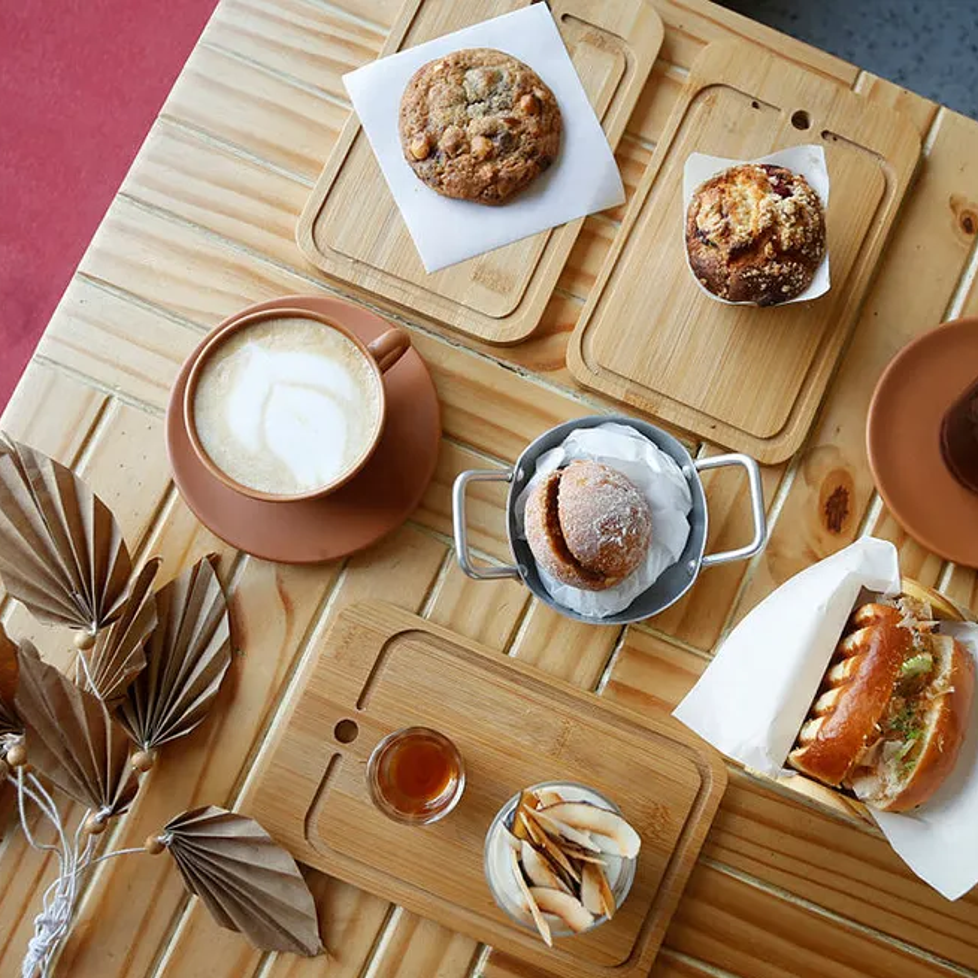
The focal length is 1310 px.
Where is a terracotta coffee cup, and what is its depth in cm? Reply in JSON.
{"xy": [375, 403], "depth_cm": 69.0}
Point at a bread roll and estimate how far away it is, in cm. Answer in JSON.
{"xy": [889, 708], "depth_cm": 66.8}
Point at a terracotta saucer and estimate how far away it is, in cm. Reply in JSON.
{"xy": [353, 499], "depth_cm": 72.5}
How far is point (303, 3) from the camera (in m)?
0.761
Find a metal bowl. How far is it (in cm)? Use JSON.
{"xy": [669, 575], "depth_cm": 71.6}
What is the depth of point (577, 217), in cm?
75.3
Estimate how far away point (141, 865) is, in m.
0.707
